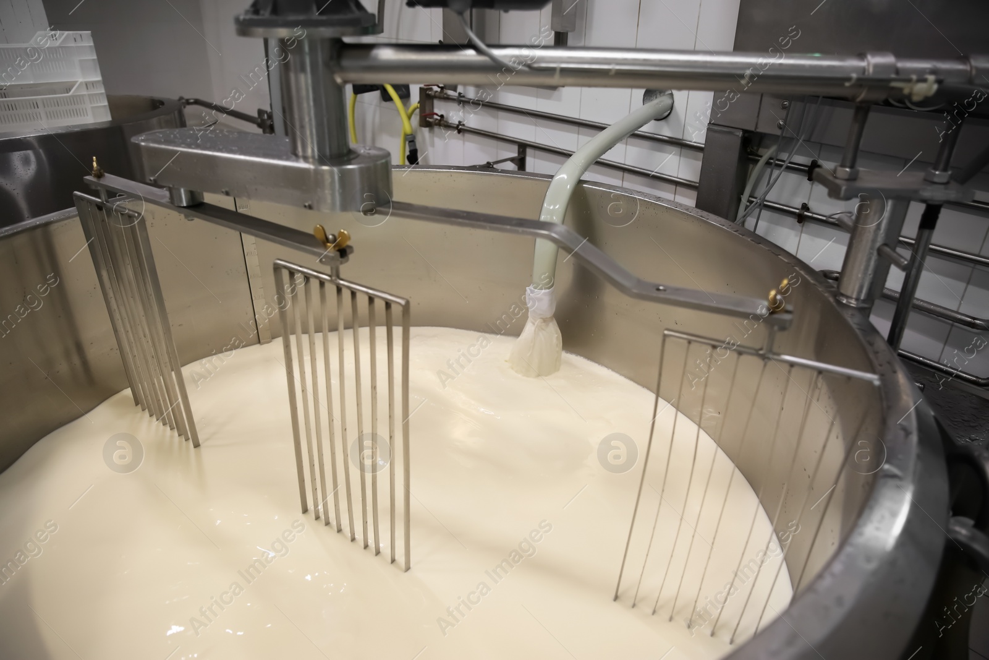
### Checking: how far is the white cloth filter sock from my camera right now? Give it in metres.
1.91 m

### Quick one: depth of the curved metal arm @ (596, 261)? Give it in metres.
1.18 m

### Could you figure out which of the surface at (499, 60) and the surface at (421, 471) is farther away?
the surface at (421, 471)

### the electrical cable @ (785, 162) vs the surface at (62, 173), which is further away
the surface at (62, 173)

